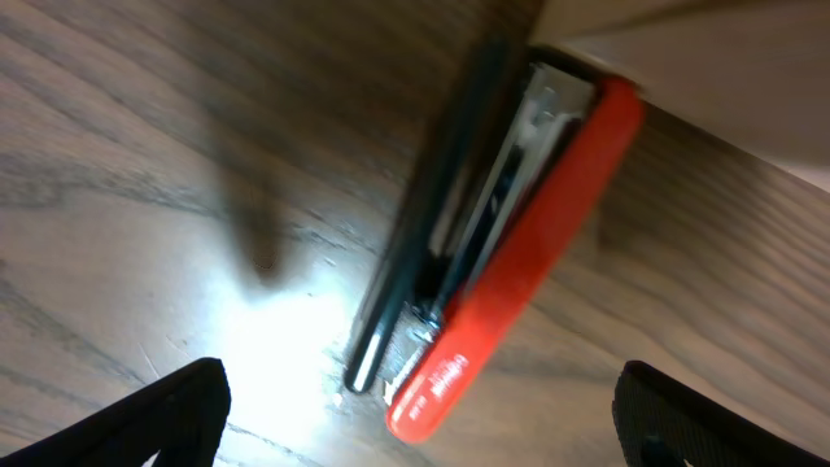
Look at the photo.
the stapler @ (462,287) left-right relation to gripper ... right
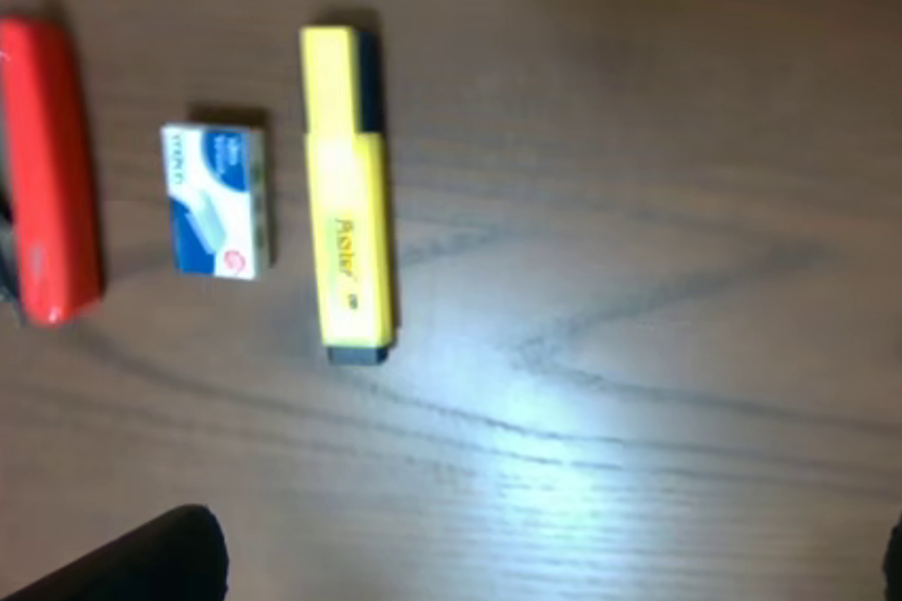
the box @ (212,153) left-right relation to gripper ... left
